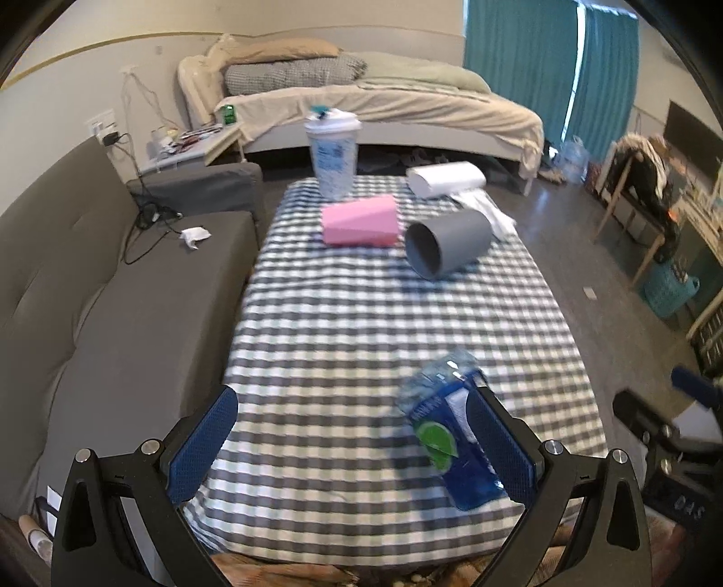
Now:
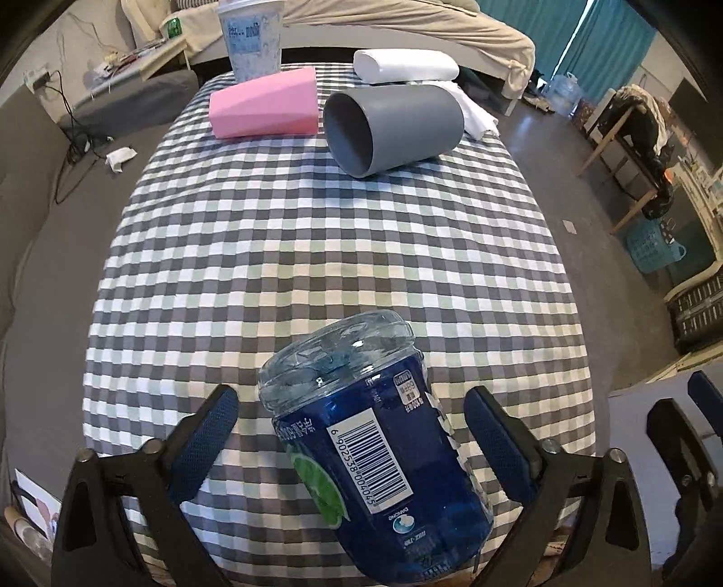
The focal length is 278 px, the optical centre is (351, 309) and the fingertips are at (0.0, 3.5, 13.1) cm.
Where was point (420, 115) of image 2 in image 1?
[467, 235]
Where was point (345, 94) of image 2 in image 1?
[421, 223]
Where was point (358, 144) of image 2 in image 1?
[428, 257]
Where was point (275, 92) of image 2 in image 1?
[368, 215]
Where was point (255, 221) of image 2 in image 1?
[367, 308]
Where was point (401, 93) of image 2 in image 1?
[455, 219]
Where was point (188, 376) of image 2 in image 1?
[331, 422]
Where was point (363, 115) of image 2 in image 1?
[434, 239]
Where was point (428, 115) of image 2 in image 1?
[472, 233]
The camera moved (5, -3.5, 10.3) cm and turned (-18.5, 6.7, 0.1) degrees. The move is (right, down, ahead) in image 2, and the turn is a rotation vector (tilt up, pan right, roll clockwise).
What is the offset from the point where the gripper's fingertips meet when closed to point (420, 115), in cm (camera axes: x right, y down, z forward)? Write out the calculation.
Same point in image 1: (467, 235)
Lens distortion: too large to triangulate
Depth by eye ≈ 16.1 cm
Right of the camera ≈ 5.0 cm
Down from the camera ≈ -14.0 cm
From the fingertips = (right, down, depth) − fingertips = (5.0, -14.0, 16.1) − (0.0, 3.5, 13.1) = (5.0, -17.5, 3.0) cm
Between the fingers? no
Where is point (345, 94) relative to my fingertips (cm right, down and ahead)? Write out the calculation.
Same point in image 1: (421, 223)
Lens distortion: too large to triangulate
Depth by eye ≈ 14.8 cm
Right of the camera ≈ -0.4 cm
Down from the camera ≈ -14.7 cm
From the fingertips = (right, down, depth) − fingertips = (-0.4, -14.7, 14.8) − (0.0, 3.5, 13.1) = (-0.4, -18.2, 1.7) cm
Between the fingers? no
